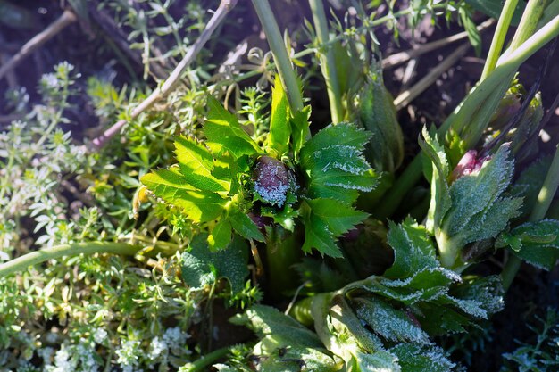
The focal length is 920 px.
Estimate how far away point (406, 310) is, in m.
0.323
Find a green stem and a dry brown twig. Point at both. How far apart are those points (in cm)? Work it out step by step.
Green stem: at (328, 44), depth ≈ 34.1 cm
Dry brown twig: at (429, 46), depth ≈ 39.9 cm
Offset across the image ≈ 4.8 cm
Depth offset = 39.9 − 34.1 = 5.8 cm
Distance = √(offset across the image² + depth offset²) = √(4.8² + 5.8²) = 7.5 cm
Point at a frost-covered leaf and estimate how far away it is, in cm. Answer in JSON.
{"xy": [437, 180], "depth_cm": 31.9}
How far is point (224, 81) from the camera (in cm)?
35.4
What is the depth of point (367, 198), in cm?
35.7
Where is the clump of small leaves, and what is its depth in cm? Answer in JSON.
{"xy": [269, 177], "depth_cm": 30.0}
